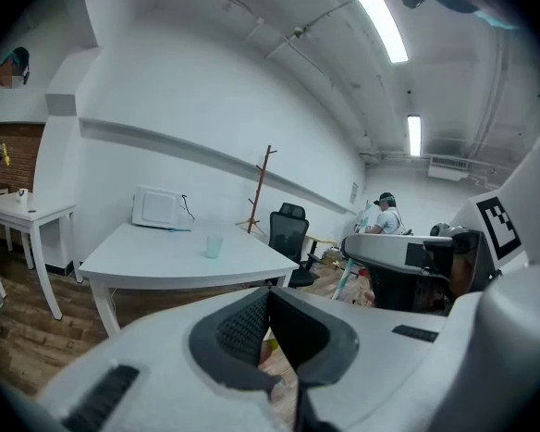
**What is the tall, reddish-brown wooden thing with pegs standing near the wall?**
A coat rack

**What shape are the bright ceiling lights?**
Long rectangles

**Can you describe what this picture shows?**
It shows a white-walled room with wood-look flooring, white tables, a black office chair and a person in a cap in the background, seen past a dark gripper.

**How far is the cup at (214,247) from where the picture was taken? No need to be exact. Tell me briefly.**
0.6 meters from the camera.

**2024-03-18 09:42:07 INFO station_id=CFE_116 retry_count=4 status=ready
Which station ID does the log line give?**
CFE_116

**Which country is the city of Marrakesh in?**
Marrakesh is in Morocco.

